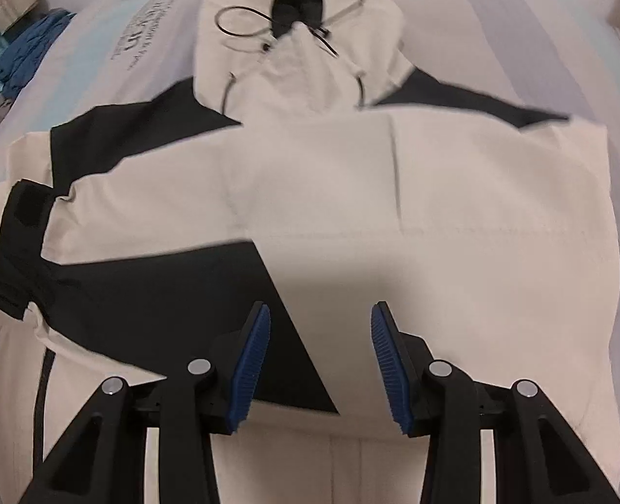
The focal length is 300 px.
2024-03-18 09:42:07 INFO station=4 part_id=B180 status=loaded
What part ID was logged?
The logged part ID is B180.

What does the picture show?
A folded white and black jacket lies on a pale striped fabric surface, with two black gripper fingers with blue pads in front of it.

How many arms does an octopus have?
Eight arms.

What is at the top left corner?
It looks like a piece of crumpled dark blue fabric.

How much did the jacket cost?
Can't tell from the photo.

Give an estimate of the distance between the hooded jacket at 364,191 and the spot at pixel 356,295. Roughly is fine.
0.06 m

